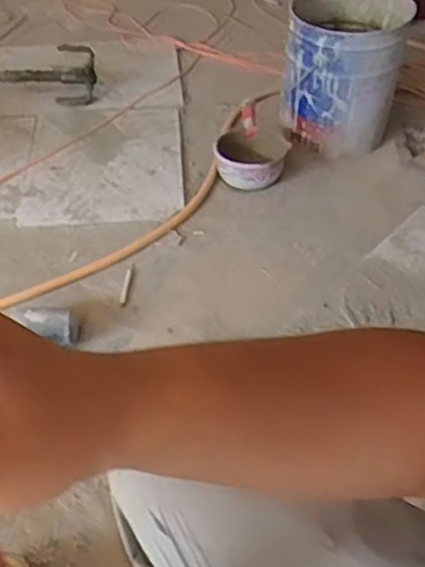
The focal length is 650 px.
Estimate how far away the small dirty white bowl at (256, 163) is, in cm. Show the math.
Endpoints: (213, 149), (290, 149)
True size ~ 18.4 cm
Size in pixels = 290 - 213 = 77 px
Depth = focal length * true size / size in pixels = 650 * 18.4 / 77 = 155.3 cm
